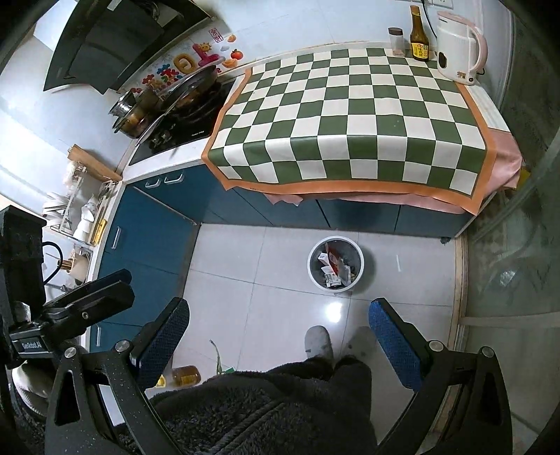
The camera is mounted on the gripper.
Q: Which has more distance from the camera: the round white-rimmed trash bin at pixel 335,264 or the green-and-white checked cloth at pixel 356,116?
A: round white-rimmed trash bin
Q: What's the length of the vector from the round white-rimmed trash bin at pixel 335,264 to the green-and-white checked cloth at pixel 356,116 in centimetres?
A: 67.9
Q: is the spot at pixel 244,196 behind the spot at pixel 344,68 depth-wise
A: yes
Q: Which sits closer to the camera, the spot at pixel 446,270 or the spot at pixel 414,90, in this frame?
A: spot at pixel 414,90
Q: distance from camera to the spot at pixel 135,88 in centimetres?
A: 95.7
